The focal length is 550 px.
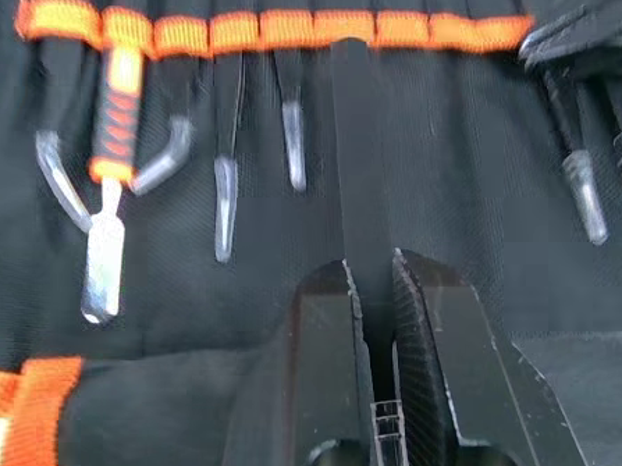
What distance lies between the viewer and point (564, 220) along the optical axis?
0.456 ft

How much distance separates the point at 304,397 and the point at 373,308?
41 mm

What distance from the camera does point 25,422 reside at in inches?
4.41

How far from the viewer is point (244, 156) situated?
0.140 metres

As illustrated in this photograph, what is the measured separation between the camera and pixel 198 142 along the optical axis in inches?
5.51

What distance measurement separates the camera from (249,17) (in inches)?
6.02

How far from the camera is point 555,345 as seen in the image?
12.7 centimetres

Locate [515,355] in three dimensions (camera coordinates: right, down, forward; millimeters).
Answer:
(25, 15, 67)

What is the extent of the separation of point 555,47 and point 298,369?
0.424 feet

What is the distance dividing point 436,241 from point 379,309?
0.129ft

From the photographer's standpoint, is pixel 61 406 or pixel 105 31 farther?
pixel 105 31

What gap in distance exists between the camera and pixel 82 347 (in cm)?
11.9

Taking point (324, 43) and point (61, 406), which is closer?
point (61, 406)

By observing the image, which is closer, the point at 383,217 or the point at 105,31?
the point at 383,217

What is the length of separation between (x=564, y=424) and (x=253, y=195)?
0.298 feet

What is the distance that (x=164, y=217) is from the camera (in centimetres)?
13.1

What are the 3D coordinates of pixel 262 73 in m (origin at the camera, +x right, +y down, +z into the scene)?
(-0.013, -0.044, 0.150)
